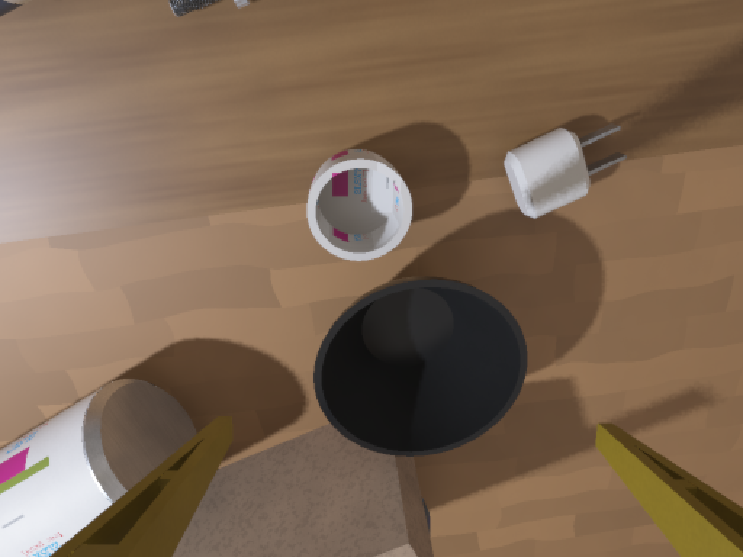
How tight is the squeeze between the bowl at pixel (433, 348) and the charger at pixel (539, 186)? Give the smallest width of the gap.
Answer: 1.5 inches
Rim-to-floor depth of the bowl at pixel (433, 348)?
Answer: 1.5 inches
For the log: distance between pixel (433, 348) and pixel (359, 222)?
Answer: 3.0 inches
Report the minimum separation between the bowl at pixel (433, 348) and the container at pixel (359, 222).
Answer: 0.4 inches
